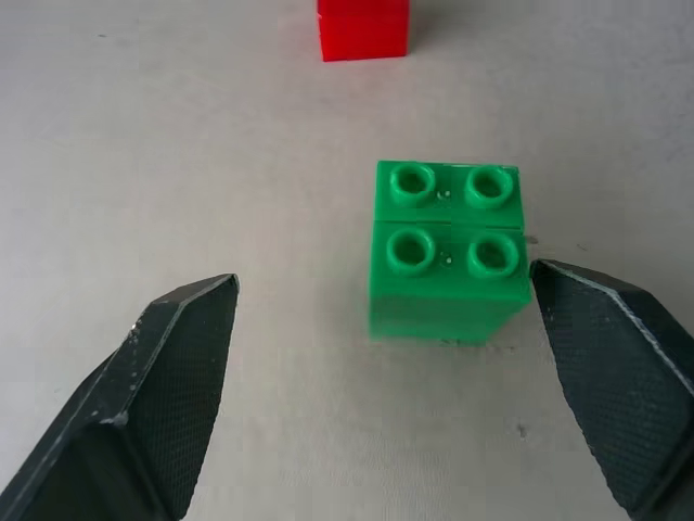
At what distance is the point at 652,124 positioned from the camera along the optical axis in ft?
0.438

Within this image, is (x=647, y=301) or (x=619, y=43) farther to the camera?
(x=619, y=43)

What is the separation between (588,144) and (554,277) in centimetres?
6.2

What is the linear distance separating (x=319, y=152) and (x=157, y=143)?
0.053m

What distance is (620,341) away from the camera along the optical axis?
2.74 inches

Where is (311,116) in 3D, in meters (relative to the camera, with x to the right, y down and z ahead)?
(-0.012, -0.047, 0.139)

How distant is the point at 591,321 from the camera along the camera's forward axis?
3.07 inches

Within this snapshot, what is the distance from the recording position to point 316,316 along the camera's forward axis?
0.111 metres

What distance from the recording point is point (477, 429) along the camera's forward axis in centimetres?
9.9

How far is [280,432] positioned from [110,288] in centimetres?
6.2

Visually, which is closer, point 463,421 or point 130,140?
point 463,421

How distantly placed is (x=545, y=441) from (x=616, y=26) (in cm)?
14.7

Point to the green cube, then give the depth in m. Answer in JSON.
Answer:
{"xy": [446, 249], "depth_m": 0.087}

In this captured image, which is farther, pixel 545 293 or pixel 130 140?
pixel 130 140

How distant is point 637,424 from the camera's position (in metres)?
0.065

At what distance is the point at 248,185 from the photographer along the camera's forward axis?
0.130m

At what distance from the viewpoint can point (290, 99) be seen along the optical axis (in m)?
0.143

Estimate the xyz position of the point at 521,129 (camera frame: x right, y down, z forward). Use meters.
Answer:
(0.054, -0.041, 0.134)
